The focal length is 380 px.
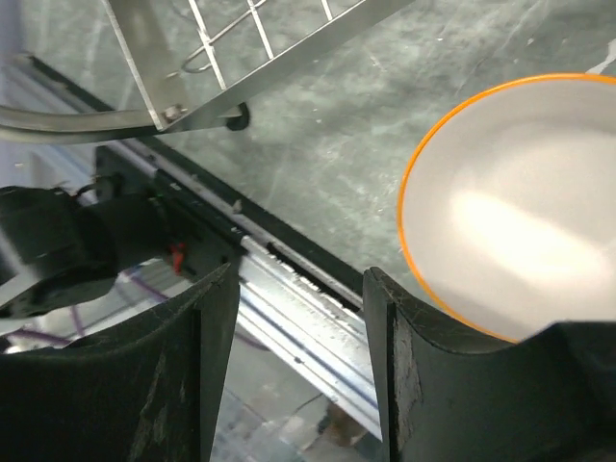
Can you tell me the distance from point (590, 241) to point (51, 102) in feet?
1.667

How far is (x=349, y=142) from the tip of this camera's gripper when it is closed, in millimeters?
116

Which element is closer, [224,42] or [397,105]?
[397,105]

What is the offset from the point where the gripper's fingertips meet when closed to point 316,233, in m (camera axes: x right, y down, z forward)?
(0.004, -0.013, 0.125)

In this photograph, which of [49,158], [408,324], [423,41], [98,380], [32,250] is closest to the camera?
[98,380]

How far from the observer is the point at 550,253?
0.196 metres

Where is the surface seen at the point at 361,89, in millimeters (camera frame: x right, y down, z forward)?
(27, -82, 223)

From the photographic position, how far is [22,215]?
0.810 ft

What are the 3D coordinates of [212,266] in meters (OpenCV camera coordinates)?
(-0.091, 0.033, 0.334)

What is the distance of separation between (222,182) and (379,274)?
21.2 cm

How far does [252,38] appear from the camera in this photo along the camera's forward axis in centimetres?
25.2

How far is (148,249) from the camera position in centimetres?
32.9

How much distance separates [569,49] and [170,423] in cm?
20.7

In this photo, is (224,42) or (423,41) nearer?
(423,41)

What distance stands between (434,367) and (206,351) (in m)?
0.070

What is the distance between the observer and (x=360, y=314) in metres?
0.277

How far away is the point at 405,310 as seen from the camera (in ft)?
0.313

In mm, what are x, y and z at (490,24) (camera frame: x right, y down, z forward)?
(84, -97, 179)

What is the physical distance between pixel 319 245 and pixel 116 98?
0.799ft

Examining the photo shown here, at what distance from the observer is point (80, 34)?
35.2cm

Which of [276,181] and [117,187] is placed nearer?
[276,181]

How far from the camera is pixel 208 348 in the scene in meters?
0.110

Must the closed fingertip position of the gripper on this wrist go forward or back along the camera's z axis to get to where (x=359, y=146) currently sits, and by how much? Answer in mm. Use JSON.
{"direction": "forward", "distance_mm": 86}

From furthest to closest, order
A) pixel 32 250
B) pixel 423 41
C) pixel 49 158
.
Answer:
pixel 49 158
pixel 32 250
pixel 423 41

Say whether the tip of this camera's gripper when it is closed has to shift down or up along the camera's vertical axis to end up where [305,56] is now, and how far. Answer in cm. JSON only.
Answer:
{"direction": "up", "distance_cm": 9.5}

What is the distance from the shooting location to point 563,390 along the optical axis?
0.118 feet
